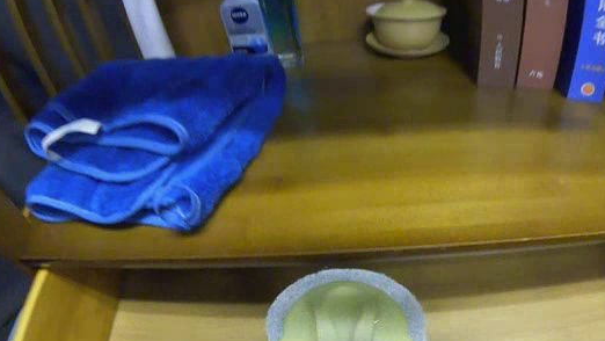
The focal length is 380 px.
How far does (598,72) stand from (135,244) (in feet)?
1.297

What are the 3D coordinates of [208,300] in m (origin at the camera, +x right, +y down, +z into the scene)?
(-0.087, 0.129, 0.312)

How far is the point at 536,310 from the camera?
24.0 centimetres

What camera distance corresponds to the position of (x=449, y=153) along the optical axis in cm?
24.1

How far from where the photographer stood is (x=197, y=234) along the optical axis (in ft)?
0.731

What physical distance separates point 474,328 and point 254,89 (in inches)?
10.65

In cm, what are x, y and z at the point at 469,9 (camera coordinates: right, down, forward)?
(14.6, -17.9, 30.0)

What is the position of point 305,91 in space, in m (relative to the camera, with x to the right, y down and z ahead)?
(0.001, -0.085, 0.346)

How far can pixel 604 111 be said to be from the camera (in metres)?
0.254

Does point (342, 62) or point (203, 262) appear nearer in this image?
point (203, 262)

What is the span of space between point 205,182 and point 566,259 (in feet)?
0.990

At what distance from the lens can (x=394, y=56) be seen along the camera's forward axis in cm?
37.8

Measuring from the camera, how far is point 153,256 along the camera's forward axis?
0.214 meters

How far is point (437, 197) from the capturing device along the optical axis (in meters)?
0.211

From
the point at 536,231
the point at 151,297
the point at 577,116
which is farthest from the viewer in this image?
the point at 151,297

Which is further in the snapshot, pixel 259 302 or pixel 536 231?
pixel 259 302

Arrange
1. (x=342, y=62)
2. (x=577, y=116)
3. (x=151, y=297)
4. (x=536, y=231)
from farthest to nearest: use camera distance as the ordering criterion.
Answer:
(x=342, y=62) > (x=151, y=297) > (x=577, y=116) > (x=536, y=231)

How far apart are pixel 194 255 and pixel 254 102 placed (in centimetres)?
14.5

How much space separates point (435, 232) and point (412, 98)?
0.529 ft

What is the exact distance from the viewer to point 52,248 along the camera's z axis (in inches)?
9.46

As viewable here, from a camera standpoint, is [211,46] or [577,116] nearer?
[577,116]

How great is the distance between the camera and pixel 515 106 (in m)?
0.277

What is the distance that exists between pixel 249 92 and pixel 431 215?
16.9 centimetres
